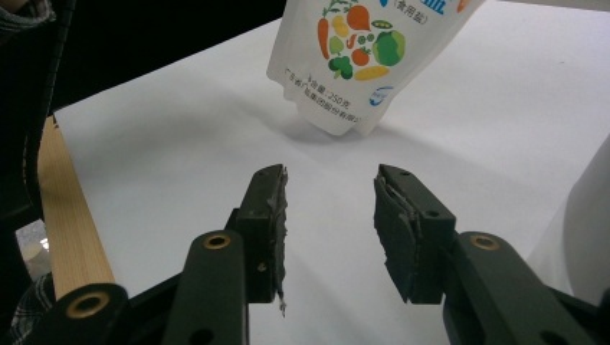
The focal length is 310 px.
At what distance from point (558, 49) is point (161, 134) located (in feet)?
1.232

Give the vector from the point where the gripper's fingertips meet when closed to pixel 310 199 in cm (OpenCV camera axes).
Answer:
(-0.5, 1.1, 9.1)

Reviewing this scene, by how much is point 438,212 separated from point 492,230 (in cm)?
11.9

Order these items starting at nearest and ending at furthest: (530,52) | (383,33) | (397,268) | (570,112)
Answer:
(397,268)
(383,33)
(570,112)
(530,52)

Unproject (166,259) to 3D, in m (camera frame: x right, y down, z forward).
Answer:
(-0.083, 0.052, 0.187)

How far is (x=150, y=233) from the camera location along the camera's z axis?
0.204m

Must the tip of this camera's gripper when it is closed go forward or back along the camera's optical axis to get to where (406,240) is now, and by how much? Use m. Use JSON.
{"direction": "back", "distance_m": 0.034}

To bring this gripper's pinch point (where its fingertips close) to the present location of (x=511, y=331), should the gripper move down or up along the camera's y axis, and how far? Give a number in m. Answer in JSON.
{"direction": "down", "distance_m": 0.017}

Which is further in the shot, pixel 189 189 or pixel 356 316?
pixel 189 189

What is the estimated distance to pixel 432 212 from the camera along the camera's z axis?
75 millimetres

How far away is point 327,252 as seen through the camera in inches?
6.82

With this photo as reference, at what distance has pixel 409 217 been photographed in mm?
79

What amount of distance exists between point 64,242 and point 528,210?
30.0 centimetres

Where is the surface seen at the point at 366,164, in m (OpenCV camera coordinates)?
(0.043, -0.005, 0.218)

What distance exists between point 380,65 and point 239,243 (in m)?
0.159

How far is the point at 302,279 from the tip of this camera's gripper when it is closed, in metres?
0.072

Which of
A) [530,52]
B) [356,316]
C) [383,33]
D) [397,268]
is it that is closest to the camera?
[397,268]

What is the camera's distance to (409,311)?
145 millimetres

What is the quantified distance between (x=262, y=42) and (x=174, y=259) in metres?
0.308

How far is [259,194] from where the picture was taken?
0.283ft

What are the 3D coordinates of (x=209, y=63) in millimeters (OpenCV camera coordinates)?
(-116, -132, 381)

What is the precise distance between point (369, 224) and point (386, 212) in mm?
94

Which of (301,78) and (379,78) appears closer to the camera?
(379,78)

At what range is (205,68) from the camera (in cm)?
37.5

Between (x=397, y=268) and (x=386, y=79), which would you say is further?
(x=386, y=79)

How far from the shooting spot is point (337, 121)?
0.747 ft

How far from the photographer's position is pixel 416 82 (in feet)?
0.935
